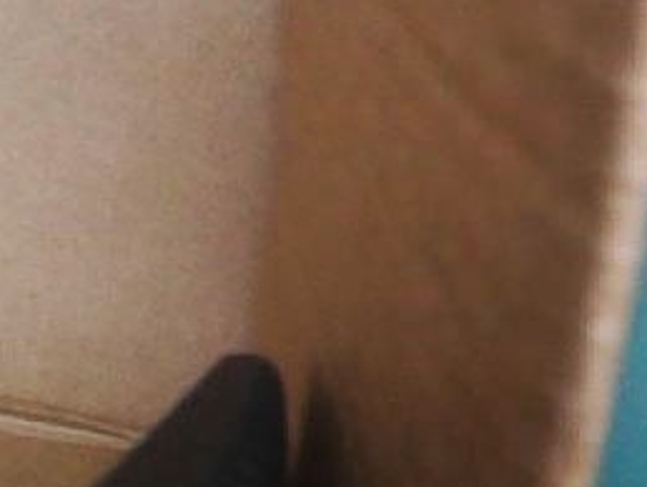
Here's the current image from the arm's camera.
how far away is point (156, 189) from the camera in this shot About 176 mm.
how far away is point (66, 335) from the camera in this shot About 185 mm.
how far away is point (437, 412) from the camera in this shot About 100 mm.
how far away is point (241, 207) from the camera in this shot About 175 mm.
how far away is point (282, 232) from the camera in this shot About 158 mm.
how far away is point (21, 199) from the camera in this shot About 179 mm.
